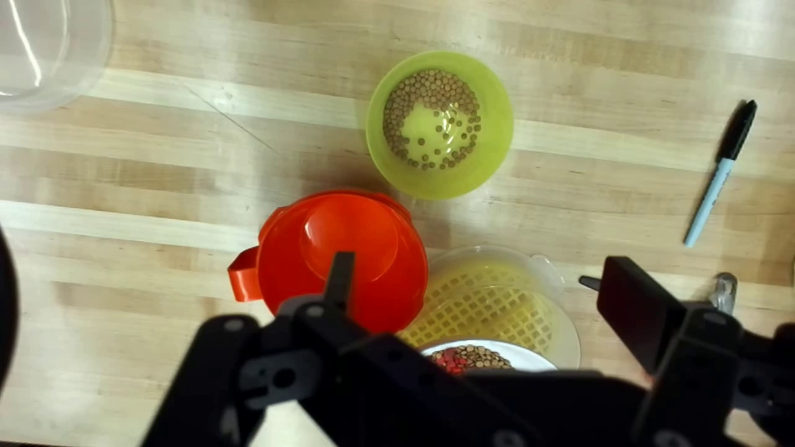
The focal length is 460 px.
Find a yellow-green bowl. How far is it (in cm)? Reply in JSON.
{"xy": [431, 184], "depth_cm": 40.3}
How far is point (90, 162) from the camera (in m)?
0.414
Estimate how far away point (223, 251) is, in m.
0.445
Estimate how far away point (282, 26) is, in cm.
38.2
